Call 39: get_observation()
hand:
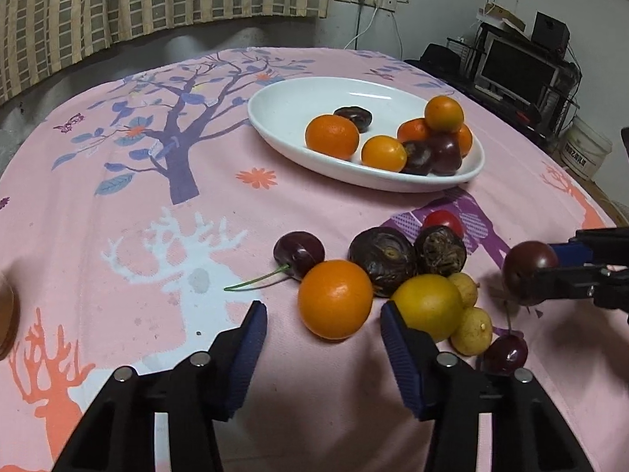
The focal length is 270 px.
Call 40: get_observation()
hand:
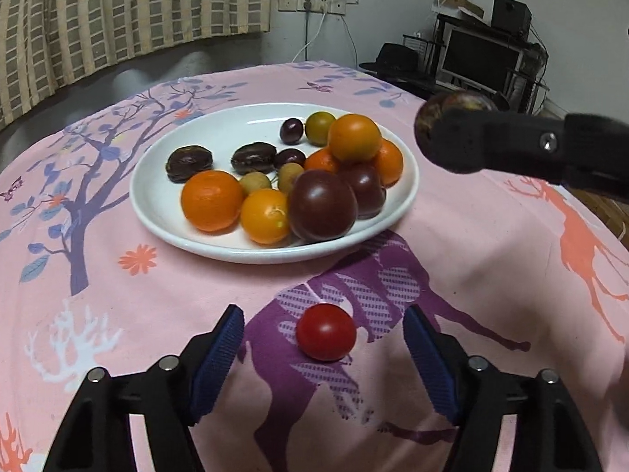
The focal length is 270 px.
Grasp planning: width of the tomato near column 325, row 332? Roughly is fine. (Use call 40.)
3cm
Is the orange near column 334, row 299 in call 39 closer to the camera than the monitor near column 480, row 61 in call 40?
yes
